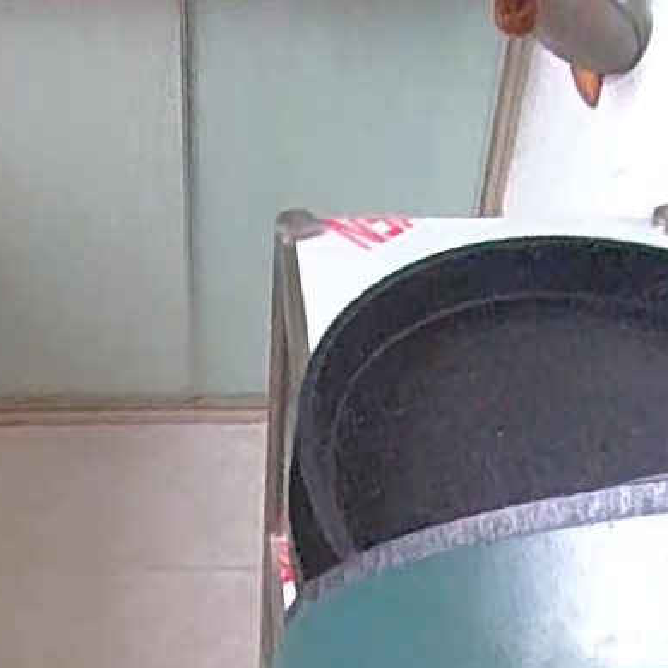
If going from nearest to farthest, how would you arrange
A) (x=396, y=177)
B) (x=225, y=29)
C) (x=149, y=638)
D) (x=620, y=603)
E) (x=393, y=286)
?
(x=620, y=603), (x=393, y=286), (x=225, y=29), (x=149, y=638), (x=396, y=177)

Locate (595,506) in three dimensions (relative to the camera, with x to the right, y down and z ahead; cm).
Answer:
(3.9, 2.6, 17.7)

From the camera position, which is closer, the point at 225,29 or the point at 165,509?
the point at 225,29

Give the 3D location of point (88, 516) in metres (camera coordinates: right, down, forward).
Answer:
(-0.389, 0.287, 1.800)

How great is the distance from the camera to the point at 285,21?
1353 millimetres

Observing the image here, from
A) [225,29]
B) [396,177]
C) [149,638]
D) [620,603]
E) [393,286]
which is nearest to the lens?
[620,603]

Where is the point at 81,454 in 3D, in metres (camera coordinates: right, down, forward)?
(-0.402, 0.192, 1.806)

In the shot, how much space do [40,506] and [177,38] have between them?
81.6 centimetres

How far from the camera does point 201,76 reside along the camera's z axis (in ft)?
4.70

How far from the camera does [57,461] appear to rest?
180.3 cm

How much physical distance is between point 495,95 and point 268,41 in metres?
0.33

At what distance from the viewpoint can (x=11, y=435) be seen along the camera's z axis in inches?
70.64

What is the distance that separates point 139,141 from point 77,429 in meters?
0.50

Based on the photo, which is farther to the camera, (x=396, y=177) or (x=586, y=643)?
(x=396, y=177)

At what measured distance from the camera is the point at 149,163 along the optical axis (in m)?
1.60

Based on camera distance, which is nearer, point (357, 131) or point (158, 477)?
point (357, 131)

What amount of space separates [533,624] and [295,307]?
0.72m

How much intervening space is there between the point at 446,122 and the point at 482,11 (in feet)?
0.72

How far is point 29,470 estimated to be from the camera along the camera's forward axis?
1.79 meters

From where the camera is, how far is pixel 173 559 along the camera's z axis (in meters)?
1.73

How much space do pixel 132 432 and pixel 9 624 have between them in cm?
36.8

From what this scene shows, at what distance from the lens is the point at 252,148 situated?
62.22 inches

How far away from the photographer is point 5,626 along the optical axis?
156.3 cm
